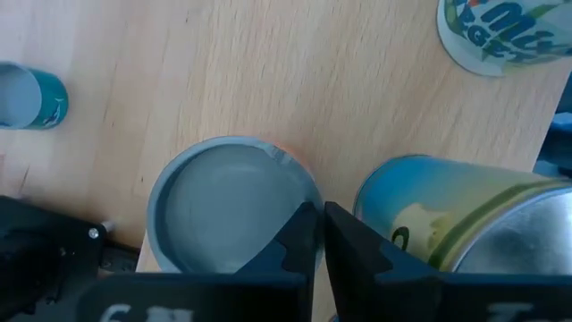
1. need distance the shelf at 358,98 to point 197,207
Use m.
0.097
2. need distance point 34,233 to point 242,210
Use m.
0.296
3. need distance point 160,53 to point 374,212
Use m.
0.278
